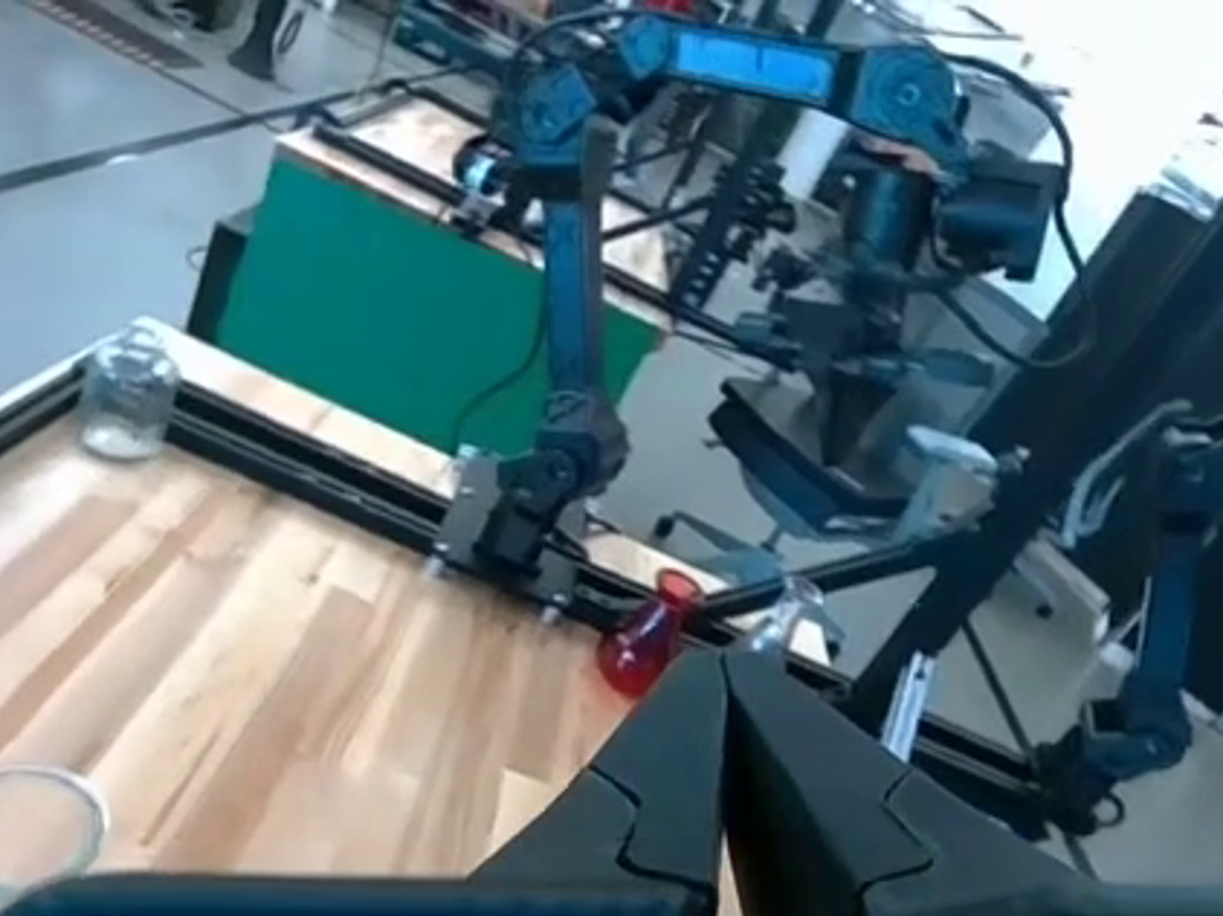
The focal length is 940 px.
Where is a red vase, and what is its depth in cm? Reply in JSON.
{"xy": [641, 647], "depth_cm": 76.9}
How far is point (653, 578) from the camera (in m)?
0.96
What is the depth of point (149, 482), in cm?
71.6
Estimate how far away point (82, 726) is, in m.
0.52
